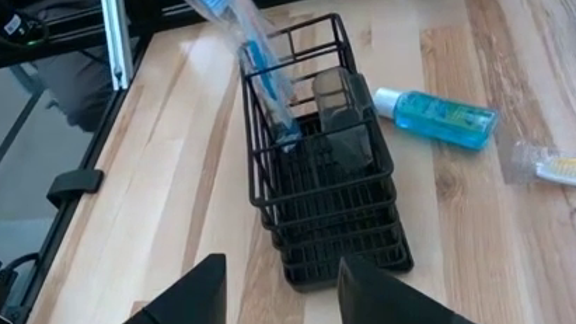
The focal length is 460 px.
range the surface at (568, 86) to the plastic-wrapped blue toothbrush near (226, 18) (cm) = 26.7
measured distance the surface at (450, 154) to the surface at (28, 115) (cm) = 230.6
depth to the plastic-wrapped blue toothbrush near (226, 18) (cm) = 25.8
